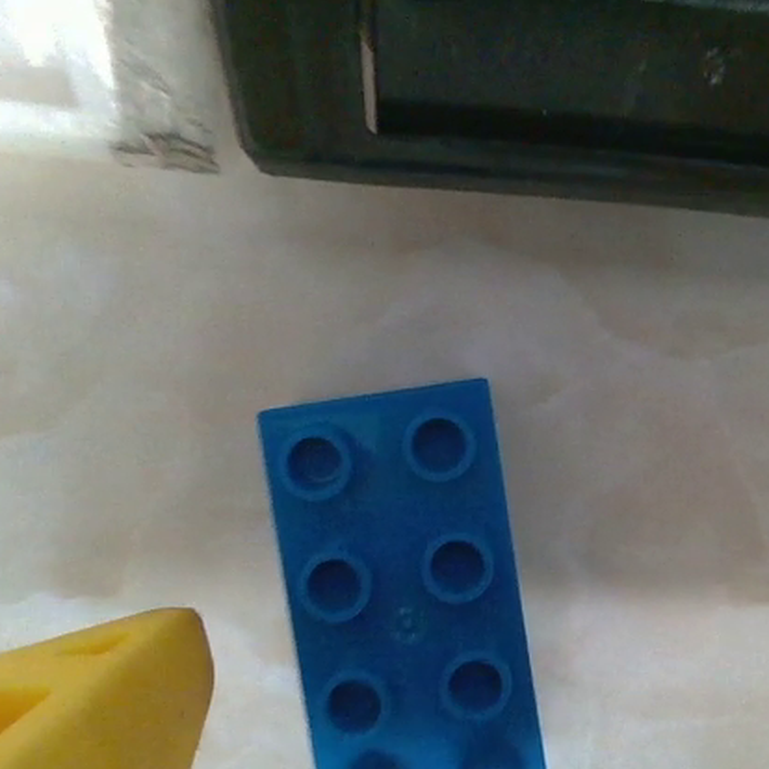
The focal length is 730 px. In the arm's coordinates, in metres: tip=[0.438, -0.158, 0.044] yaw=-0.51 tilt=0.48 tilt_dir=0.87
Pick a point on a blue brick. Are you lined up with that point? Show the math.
Blue brick: at (400, 584)
Going straight down, the gripper lands at: (497, 639)
Error right in the image: about -0.013 m
Error up in the image: about 0.007 m
Image right, in the arm's axes = (cos(yaw), sin(yaw)) = (cos(-0.51), sin(-0.51)) = (0.873, -0.488)
Image up, in the arm's axes = (-sin(yaw), cos(yaw)) = (0.488, 0.873)
Move = error right * image right + error up * image up = -0.013 * (0.873, -0.488) + 0.007 * (0.488, 0.873) = (-0.008, 0.012) m
New position = tip + move = (0.438, -0.158) + (-0.008, 0.012) = (0.430, -0.146) m
Distance to move = sqrt((-0.008)^2 + 0.012^2) = 0.014 m
Lined up (within 0.02 m)? 0.014 < 0.02, so yes
